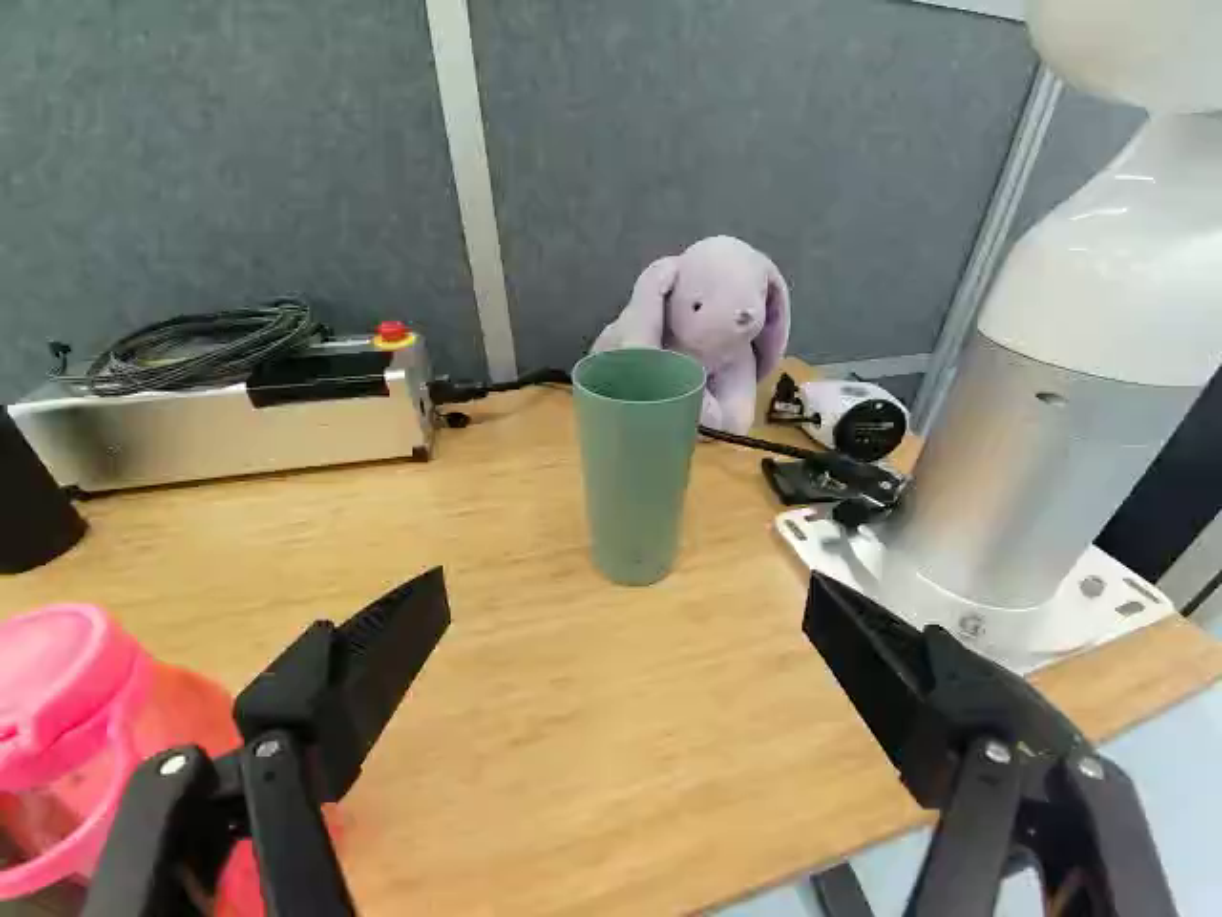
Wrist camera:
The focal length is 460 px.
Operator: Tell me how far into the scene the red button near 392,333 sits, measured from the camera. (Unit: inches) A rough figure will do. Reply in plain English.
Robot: The z-distance from the camera to the red button near 392,333 is 20 in.
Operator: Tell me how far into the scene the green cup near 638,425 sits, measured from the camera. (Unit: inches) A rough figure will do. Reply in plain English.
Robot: The z-distance from the camera to the green cup near 638,425 is 11 in.
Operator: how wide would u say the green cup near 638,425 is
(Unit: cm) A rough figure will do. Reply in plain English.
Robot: The green cup near 638,425 measures 7 cm across.
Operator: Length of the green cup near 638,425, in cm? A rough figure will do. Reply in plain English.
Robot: The estimate for the length of the green cup near 638,425 is 18 cm.
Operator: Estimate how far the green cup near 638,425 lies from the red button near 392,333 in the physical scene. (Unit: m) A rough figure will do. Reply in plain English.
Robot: The Euclidean distance from the red button near 392,333 to the green cup near 638,425 measures 0.38 m.
